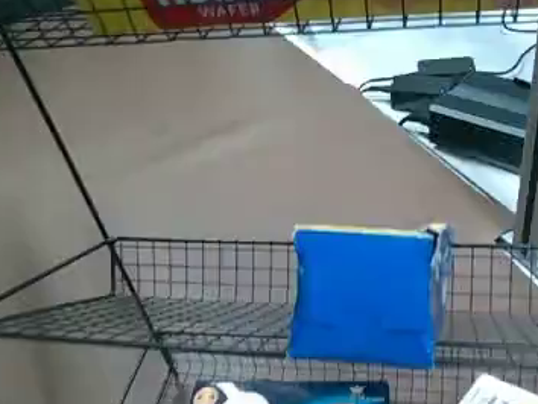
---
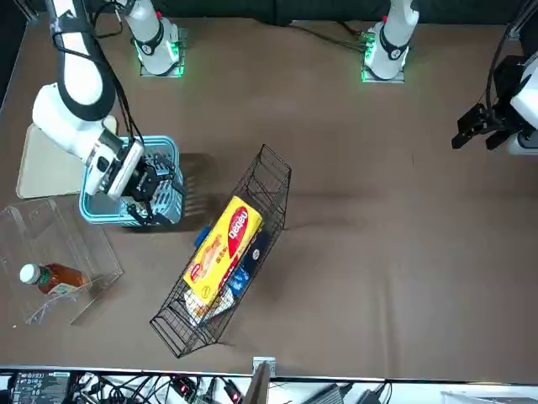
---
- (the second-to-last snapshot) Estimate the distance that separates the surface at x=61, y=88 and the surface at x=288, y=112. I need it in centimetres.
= 44.7
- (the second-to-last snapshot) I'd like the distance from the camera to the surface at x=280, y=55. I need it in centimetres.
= 108.2
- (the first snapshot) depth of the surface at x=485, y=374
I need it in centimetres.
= 47.1
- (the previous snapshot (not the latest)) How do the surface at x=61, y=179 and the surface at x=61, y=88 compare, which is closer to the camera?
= surface at x=61, y=179
